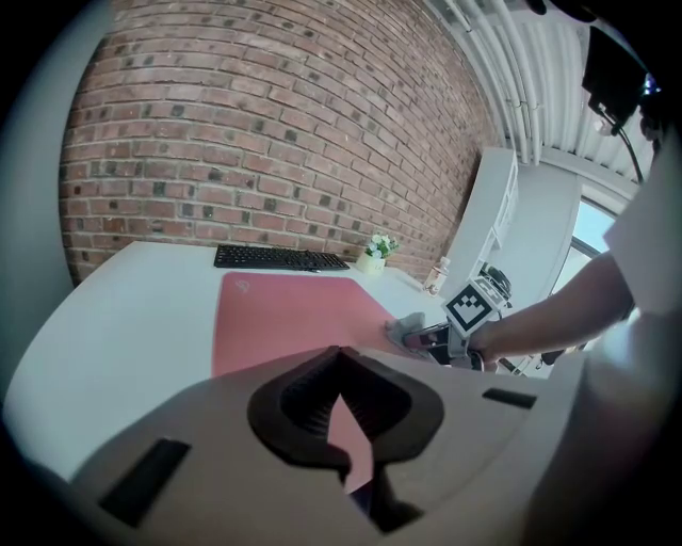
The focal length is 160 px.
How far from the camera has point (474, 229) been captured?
98.6 cm

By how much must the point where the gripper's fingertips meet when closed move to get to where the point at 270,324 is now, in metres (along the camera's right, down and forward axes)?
(-0.128, 0.043, 0.150)

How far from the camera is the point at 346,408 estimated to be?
0.17m

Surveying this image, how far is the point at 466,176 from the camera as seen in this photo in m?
0.97

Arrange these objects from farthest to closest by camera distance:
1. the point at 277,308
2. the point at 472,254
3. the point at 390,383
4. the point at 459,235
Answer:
the point at 459,235, the point at 472,254, the point at 277,308, the point at 390,383

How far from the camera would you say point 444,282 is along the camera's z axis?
3.890ft

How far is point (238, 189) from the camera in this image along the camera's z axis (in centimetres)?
41.8

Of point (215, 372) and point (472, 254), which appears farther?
point (472, 254)

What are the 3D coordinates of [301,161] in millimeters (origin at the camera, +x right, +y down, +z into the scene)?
(-126, -362, 470)

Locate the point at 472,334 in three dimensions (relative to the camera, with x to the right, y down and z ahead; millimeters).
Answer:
(198, 96, 187)

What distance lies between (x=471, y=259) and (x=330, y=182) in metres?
1.16

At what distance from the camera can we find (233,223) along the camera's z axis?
458 millimetres

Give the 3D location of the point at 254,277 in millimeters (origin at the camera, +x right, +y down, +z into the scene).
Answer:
(-212, 20, 375)

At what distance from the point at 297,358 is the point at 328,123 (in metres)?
0.66

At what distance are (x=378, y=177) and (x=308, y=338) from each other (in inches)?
27.04

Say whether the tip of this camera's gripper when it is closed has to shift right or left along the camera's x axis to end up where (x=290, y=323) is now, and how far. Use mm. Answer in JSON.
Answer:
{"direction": "left", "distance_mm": 97}

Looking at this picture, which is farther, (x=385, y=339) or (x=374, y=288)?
(x=374, y=288)

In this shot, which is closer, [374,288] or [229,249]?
[229,249]

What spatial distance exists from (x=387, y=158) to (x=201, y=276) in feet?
2.60

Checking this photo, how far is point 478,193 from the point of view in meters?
0.94

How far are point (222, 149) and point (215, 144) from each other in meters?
0.03

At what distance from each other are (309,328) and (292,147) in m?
0.54

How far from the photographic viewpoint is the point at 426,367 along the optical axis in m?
0.07

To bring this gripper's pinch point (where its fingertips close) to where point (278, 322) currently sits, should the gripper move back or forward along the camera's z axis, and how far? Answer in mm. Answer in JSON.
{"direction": "forward", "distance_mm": 163}

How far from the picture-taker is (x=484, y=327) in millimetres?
178

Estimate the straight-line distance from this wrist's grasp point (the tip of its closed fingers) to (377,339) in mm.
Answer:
232

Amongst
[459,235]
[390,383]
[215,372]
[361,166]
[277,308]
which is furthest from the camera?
[459,235]
